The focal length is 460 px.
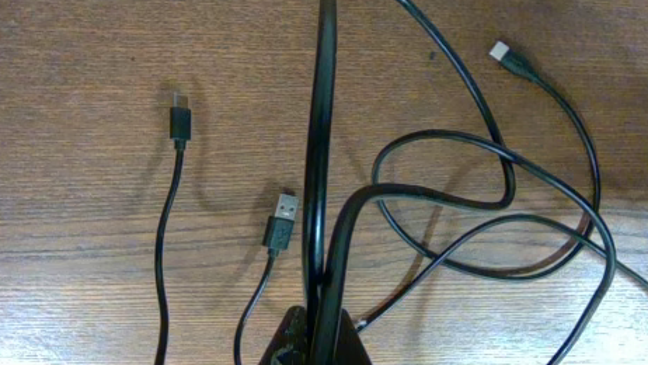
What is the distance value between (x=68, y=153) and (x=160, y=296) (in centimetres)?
8.9

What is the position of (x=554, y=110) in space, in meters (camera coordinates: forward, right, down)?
(0.249, 0.128, -0.040)

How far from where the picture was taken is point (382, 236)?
0.254 metres

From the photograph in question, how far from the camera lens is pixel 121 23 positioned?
22.5 centimetres

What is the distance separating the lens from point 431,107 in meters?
0.243

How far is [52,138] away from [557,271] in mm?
287

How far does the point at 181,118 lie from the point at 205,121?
1.2cm

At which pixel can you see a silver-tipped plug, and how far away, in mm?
(501, 51), 239 mm

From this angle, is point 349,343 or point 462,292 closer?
point 349,343

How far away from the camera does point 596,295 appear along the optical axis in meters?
0.270

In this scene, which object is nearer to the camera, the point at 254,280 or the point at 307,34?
the point at 307,34

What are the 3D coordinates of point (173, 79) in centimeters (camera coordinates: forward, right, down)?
(23.1, -7.7, -5.3)

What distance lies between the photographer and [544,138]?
0.824 feet

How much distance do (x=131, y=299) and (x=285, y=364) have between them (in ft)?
0.683

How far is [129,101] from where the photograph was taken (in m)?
0.231

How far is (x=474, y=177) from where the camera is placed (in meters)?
0.252

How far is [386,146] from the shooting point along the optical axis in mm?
245

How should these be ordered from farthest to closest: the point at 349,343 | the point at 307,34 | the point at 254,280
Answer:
the point at 254,280 > the point at 307,34 > the point at 349,343
